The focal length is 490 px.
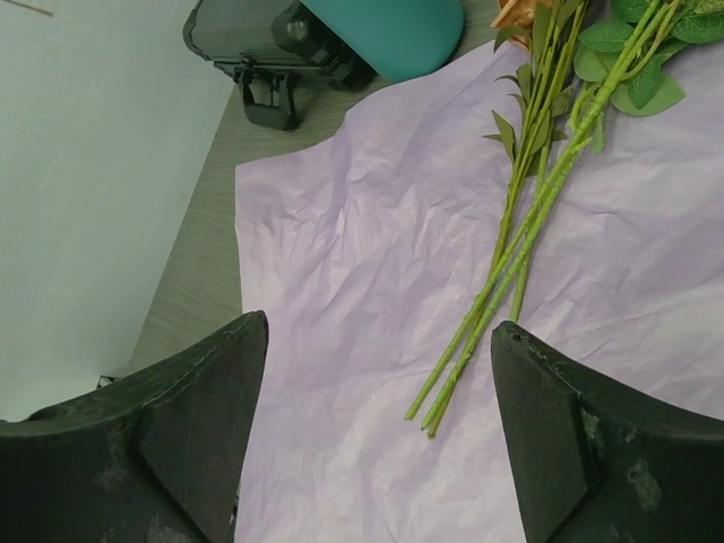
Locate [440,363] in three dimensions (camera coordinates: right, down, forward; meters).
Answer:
(0.057, 0.067, 0.352)

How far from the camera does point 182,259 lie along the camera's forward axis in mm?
721

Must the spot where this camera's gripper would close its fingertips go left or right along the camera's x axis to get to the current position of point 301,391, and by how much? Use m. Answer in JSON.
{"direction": "left", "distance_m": 0.060}

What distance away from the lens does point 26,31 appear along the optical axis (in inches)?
26.06

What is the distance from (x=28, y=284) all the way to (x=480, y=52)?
2.238 feet

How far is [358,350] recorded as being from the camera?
1.377 ft

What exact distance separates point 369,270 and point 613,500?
1.225 ft

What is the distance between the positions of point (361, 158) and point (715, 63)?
0.915 ft

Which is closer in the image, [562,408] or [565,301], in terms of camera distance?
[562,408]

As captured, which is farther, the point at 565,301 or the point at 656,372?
the point at 565,301

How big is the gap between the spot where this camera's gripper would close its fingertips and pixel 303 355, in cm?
33.0

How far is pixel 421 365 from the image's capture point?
369mm

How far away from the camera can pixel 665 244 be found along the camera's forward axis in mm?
267

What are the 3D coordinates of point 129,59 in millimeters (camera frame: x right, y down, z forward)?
(-347, -318, 746)

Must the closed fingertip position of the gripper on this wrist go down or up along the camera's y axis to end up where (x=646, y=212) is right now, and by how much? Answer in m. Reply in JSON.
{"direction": "up", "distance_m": 0.053}

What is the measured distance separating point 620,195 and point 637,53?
8.6 cm

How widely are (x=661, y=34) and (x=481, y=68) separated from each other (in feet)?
0.51

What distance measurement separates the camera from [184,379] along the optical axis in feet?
0.31

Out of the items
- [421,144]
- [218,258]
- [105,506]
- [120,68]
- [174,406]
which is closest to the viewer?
[105,506]

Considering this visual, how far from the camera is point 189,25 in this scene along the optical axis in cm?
68.3

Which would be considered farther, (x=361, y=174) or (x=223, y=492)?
(x=361, y=174)

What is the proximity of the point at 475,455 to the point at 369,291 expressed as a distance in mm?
169

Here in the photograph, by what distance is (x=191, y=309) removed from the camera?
65.8 centimetres

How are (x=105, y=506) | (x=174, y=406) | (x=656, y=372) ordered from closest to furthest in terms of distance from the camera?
(x=105, y=506) < (x=174, y=406) < (x=656, y=372)

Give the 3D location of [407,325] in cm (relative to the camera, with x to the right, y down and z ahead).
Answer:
(3.7, 4.3, 39.0)

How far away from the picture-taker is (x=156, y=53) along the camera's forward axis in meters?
0.77

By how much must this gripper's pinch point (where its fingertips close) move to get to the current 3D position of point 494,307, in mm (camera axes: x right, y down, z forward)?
(88, 7, 184)
